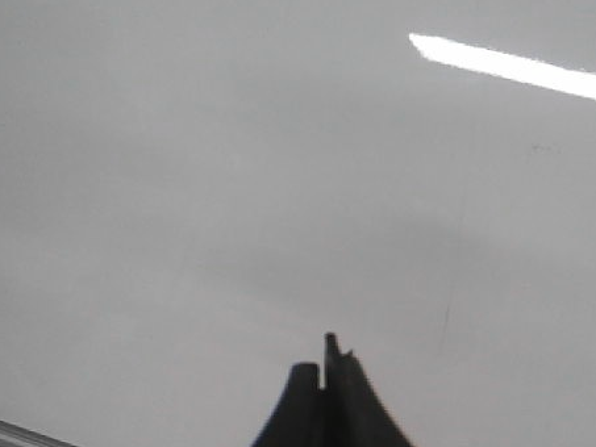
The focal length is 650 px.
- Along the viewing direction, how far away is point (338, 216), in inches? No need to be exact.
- 13 in.
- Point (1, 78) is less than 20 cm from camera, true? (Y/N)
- N.
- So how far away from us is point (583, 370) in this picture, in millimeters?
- 324 mm.
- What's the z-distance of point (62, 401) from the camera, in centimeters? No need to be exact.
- 41 cm.
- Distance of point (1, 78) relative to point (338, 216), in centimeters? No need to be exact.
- 20 cm.
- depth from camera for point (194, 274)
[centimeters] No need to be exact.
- 37 cm.
